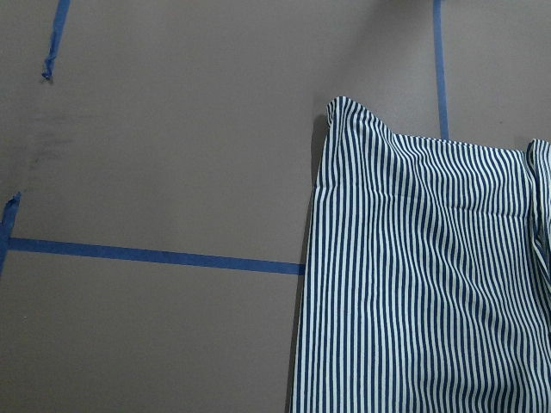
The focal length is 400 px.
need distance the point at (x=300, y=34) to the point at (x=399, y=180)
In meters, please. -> 0.187 meters.
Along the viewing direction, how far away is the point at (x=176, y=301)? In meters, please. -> 0.331 meters.
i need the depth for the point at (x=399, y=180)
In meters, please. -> 0.397 meters.
